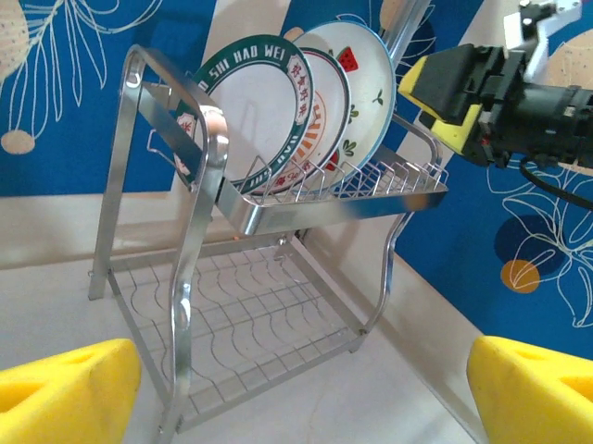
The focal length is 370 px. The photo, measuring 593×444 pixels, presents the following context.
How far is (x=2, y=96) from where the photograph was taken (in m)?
0.43

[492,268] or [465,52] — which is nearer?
[465,52]

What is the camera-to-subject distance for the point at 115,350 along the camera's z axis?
84 millimetres

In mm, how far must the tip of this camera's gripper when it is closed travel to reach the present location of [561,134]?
284

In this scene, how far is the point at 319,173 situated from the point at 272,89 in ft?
0.32

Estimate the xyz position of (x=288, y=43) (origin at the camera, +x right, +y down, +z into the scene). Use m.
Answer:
(-0.008, -0.174, 0.354)

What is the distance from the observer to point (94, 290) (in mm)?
565

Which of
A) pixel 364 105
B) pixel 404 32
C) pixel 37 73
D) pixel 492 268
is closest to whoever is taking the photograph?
pixel 364 105

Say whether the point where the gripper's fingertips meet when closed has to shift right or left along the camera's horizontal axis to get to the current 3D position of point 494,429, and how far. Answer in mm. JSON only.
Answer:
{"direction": "right", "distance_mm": 44}

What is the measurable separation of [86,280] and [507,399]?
2.151ft

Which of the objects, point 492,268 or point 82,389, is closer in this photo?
point 82,389

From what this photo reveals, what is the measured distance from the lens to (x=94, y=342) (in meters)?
0.52

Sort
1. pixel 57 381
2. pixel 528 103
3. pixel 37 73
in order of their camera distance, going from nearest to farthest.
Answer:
pixel 57 381 < pixel 528 103 < pixel 37 73

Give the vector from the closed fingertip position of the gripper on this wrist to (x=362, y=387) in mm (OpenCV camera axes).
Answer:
(114, 258, 546)

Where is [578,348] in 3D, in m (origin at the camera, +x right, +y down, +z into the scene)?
(0.455, 0.205, 0.583)

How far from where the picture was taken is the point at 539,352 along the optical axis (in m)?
0.08

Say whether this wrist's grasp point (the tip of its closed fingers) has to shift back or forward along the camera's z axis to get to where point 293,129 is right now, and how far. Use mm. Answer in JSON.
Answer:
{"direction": "forward", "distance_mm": 248}

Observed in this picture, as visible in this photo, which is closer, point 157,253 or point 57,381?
point 57,381

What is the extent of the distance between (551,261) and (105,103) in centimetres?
73.7

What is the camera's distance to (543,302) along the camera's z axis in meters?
0.61

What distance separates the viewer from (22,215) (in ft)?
1.76

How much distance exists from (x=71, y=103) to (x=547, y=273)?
2.535 ft

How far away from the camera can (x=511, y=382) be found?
0.249 feet

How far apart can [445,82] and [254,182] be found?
18.5 centimetres

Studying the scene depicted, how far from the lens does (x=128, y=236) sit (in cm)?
67.8

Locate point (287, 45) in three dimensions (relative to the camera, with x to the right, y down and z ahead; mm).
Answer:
(-9, -173, 356)

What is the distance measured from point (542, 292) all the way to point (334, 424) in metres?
0.41
